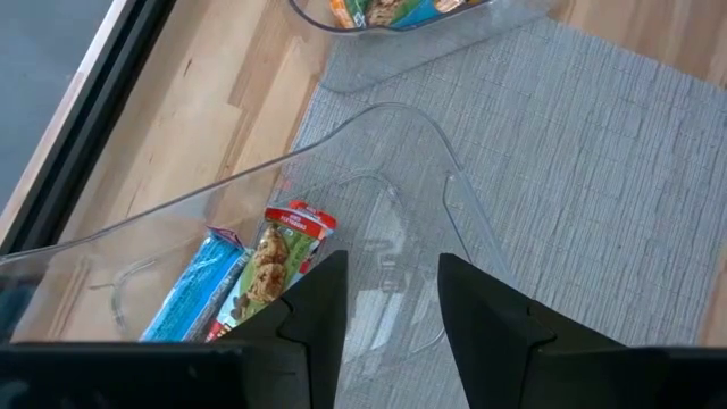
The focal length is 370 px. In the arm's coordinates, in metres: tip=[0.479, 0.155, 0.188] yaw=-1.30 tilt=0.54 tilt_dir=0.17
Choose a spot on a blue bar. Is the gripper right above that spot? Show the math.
Blue bar: pixel (195, 289)
Going straight down, the gripper lands at: (366, 275)
Error right in the picture ≈ -0.115 m
Error up in the picture ≈ -0.010 m
Picture right, in the arm's axes = (cos(yaw), sin(yaw)) = (cos(-1.30), sin(-1.30)) = (0.267, -0.964)
Picture up, in the arm's axes = (-sin(yaw), cos(yaw)) = (0.964, 0.267)
Move = error right × picture right + error up × picture up = -0.115 × (0.267, -0.964) + (-0.010) × (0.964, 0.267) = (-0.040, 0.108) m
Goal = tip + move = (0.479, 0.155) + (-0.040, 0.108) = (0.439, 0.263) m
Length of the move = √((-0.040)² + 0.108²) = 0.115 m
Lined up (within 0.02 m)? 0.115 ≥ 0.02, so no
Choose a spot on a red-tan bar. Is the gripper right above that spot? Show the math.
Red-tan bar: pixel (273, 269)
Going straight down, the gripper lands at: (366, 275)
Error right in the picture ≈ -0.063 m
Error up in the picture ≈ 0.003 m
Picture right, in the arm's axes = (cos(yaw), sin(yaw)) = (cos(-1.30), sin(-1.30)) = (0.267, -0.964)
Picture up, in the arm's axes = (-sin(yaw), cos(yaw)) = (0.964, 0.267)
Move = error right × picture right + error up × picture up = -0.063 × (0.267, -0.964) + 0.003 × (0.964, 0.267) = (-0.014, 0.062) m
Goal = tip + move = (0.479, 0.155) + (-0.014, 0.062) = (0.465, 0.217) m
Length of the move = √((-0.014)² + 0.062²) = 0.064 m
Lined up (within 0.02 m)? 0.064 ≥ 0.02, so no
